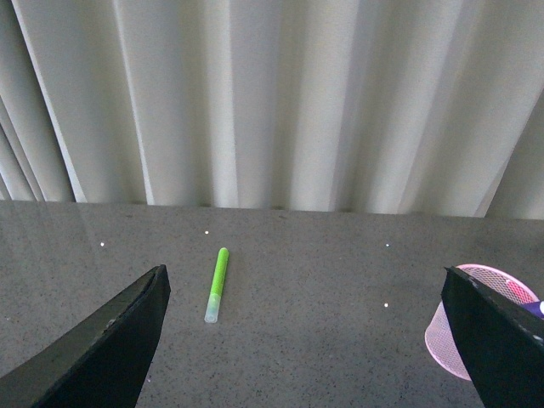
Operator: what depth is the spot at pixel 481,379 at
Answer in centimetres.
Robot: about 8.4 cm
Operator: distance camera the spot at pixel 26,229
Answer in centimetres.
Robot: about 57.3 cm
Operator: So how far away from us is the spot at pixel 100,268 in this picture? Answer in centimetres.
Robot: about 50.2 cm
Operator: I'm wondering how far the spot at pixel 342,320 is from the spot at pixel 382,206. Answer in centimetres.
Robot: about 29.6 cm
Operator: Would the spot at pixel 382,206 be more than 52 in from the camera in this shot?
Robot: no
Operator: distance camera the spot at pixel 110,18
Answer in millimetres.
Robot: about 496 mm
